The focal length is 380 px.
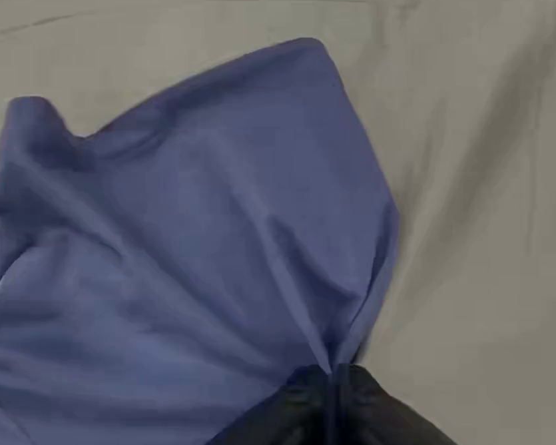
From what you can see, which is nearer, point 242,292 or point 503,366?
point 503,366

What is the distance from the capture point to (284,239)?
0.172 meters

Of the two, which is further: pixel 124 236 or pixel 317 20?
pixel 124 236

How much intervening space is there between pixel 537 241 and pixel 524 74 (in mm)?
85

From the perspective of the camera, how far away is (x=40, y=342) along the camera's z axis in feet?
0.627

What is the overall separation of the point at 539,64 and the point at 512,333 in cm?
13.5

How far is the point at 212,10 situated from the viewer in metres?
0.173

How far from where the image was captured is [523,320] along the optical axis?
4.87 inches

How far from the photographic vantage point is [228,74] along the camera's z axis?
198mm

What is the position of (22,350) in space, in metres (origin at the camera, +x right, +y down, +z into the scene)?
(-0.158, 0.077, 0.192)

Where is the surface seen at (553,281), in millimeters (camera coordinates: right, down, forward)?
(109, 25, 124)

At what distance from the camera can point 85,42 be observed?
17.6 cm

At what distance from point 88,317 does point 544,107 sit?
0.253 metres

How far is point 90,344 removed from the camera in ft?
0.608

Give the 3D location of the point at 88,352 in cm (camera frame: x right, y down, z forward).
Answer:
(-10.5, 7.0, 18.6)

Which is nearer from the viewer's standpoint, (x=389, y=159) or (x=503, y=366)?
(x=503, y=366)

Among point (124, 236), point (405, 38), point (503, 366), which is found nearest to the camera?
point (503, 366)

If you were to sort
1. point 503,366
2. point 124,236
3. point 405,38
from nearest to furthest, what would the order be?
point 503,366 → point 405,38 → point 124,236

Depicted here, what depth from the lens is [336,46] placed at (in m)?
0.160

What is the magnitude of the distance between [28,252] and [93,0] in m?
0.150

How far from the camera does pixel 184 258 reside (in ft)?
0.593

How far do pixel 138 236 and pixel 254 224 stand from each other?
6.1cm

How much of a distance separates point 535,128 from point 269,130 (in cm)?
12.9
